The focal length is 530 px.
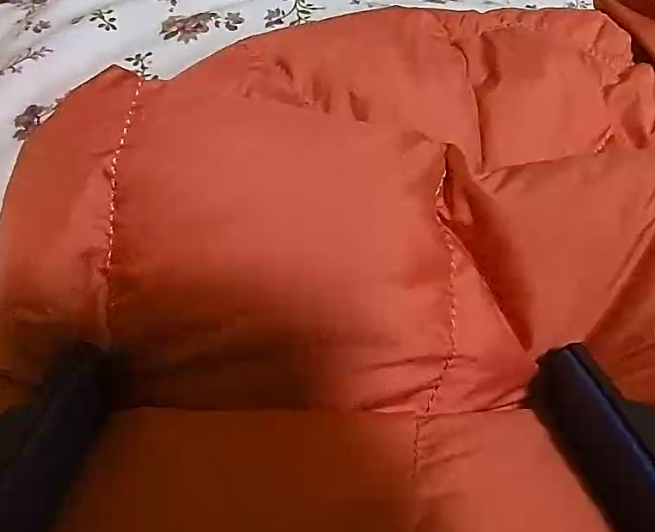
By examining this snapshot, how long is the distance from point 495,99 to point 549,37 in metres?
0.044

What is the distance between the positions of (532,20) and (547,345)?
125 mm

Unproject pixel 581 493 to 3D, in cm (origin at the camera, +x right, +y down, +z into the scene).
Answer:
(4.4, 4.1, 8.0)

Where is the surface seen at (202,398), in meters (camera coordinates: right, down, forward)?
(-0.025, 0.027, 0.102)

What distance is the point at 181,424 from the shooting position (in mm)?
99

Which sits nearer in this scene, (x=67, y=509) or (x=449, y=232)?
(x=67, y=509)

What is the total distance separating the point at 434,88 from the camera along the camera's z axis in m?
0.141

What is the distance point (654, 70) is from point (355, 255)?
0.134 m

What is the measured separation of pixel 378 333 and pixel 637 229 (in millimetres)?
59

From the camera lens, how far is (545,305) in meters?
0.099

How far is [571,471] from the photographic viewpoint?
0.279 feet

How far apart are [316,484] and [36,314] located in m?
0.067

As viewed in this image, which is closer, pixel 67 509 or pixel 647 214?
pixel 67 509

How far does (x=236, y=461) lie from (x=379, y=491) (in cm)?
2.6

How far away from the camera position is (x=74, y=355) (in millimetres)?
97

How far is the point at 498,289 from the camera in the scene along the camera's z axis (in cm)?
10.1

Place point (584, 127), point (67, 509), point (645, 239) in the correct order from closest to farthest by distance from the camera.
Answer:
point (67, 509), point (645, 239), point (584, 127)

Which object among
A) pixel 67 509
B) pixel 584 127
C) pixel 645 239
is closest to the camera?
pixel 67 509

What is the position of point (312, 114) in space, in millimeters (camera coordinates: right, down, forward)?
(-3, -32, 110)

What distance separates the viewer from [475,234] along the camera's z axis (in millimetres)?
102

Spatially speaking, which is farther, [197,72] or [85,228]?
[197,72]

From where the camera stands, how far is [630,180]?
0.100 m

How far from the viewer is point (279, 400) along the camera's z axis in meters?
0.100
